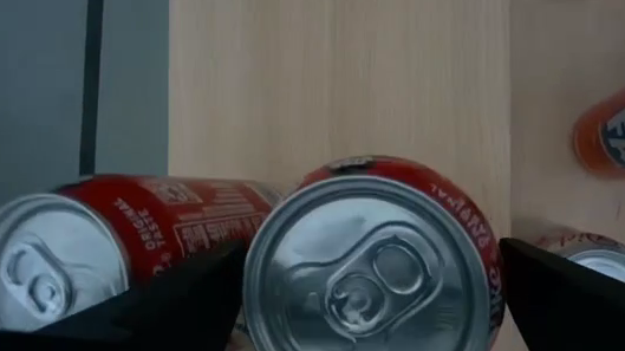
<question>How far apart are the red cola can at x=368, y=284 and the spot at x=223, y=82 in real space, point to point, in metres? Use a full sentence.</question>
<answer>From the red cola can at x=368, y=284 to the spot at x=223, y=82 it is 0.184 m.</answer>
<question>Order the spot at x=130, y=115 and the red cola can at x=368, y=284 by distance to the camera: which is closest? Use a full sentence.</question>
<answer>Between the spot at x=130, y=115 and the red cola can at x=368, y=284, the one that comes first in depth is the red cola can at x=368, y=284.</answer>
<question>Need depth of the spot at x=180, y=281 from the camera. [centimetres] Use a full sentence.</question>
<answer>The camera sees the spot at x=180, y=281 at a depth of 7.6 cm.</answer>
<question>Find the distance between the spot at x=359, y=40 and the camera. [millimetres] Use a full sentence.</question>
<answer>The spot at x=359, y=40 lies at roughly 210 mm from the camera.</answer>
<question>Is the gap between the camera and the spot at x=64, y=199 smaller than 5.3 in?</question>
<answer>Yep.</answer>
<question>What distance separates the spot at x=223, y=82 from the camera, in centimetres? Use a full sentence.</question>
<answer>The spot at x=223, y=82 lies at roughly 23.3 cm from the camera.</answer>
